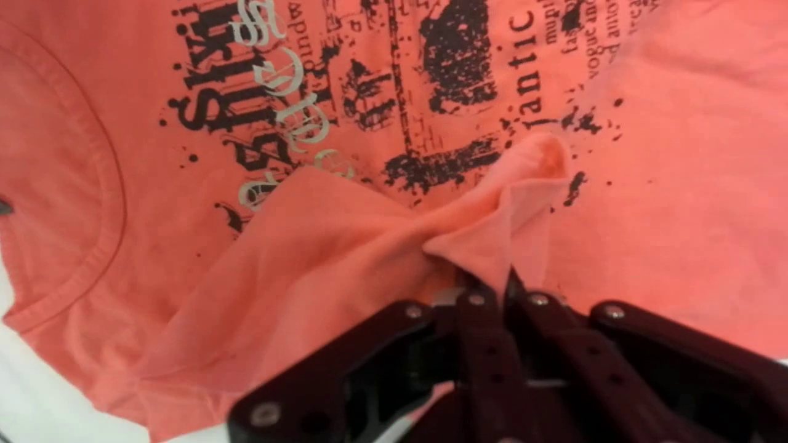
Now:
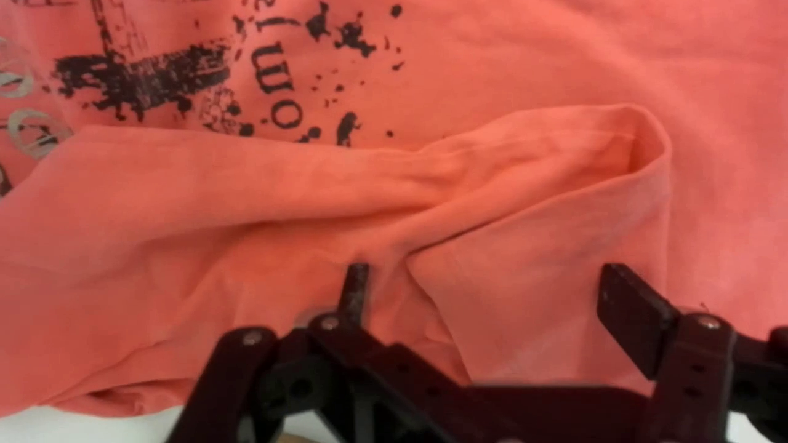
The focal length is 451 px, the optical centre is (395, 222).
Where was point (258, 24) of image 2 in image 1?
[527, 124]
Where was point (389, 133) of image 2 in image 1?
[608, 182]
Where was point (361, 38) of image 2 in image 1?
[591, 122]
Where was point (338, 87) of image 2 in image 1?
[573, 156]
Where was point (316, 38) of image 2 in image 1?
[564, 128]
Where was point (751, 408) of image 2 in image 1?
on the gripper
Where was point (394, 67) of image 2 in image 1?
[614, 139]
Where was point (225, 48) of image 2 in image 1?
[493, 139]
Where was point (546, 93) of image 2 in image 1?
[727, 144]
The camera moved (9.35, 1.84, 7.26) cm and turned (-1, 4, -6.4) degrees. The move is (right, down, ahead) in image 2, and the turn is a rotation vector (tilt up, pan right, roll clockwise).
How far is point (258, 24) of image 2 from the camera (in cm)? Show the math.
Same point in image 1: (527, 124)
Lens distortion: small
Corrected for the turn = (527, 124) rotated by (1, -4, 6.4) degrees = (504, 131)
Shift in x = 504 - 258 = 246 px
Pixels from centre = 504 - 395 = 109 px
Depth = (focal length * move right - pixels from centre * move ahead) / shift = (451 * 9.35 - 109 * 7.26) / 246 = (4216.85 - 791.34) / 246 = 3425.51 / 246 = 13.9 cm
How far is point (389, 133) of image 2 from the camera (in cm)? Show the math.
Same point in image 1: (608, 182)
Lens distortion: small
Corrected for the turn = (608, 182) rotated by (1, -4, 6.4) degrees = (574, 197)
Shift in x = 574 - 389 = 185 px
Pixels from centre = 574 - 395 = 179 px
Depth = (focal length * move right - pixels from centre * move ahead) / shift = (451 * 9.35 - 179 * 7.26) / 185 = (4216.85 - 1299.54) / 185 = 2917.31 / 185 = 15.8 cm
